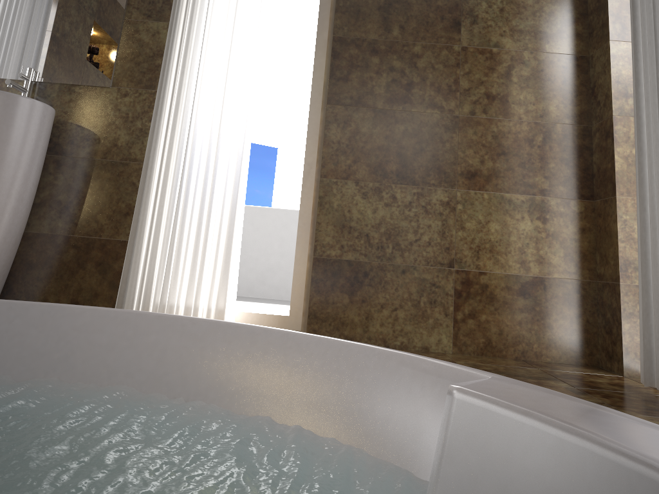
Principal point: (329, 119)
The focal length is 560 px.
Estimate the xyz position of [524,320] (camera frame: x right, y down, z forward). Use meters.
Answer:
(0.85, 0.88, 2.44)

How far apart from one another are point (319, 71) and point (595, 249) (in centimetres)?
154

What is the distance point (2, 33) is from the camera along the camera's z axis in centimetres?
276

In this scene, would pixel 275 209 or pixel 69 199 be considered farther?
pixel 275 209

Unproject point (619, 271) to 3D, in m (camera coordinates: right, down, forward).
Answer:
(1.20, 0.63, 2.29)

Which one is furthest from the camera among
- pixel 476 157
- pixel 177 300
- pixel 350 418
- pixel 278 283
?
pixel 278 283

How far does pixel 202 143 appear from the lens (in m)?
2.60

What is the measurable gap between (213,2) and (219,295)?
55.0 inches

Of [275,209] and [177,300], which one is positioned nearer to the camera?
[177,300]

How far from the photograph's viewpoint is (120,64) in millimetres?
2725

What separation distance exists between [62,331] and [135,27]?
192cm

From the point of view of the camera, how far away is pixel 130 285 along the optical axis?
94.7 inches

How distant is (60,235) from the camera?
99.3 inches

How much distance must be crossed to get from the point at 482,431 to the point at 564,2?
257 cm

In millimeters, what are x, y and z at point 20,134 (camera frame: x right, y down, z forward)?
(-1276, 62, 2295)

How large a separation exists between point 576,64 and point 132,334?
7.80 ft

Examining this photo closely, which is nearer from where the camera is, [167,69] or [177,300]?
[177,300]

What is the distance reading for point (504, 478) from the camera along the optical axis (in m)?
0.60

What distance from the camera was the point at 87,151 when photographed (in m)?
2.62

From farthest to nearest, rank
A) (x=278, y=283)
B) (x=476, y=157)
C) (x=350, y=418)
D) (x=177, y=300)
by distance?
(x=278, y=283) > (x=476, y=157) > (x=177, y=300) > (x=350, y=418)

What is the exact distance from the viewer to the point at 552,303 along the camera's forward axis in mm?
2453

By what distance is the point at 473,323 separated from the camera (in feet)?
7.98

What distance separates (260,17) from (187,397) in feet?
6.67
